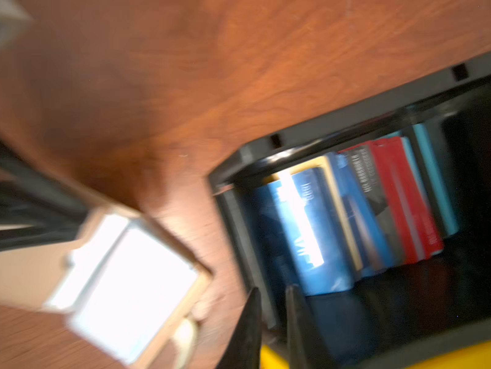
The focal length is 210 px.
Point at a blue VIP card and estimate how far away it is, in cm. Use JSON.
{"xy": [301, 199], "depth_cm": 15.4}
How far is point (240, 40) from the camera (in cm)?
17.8
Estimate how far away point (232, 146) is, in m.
0.179
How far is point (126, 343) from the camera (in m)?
0.180
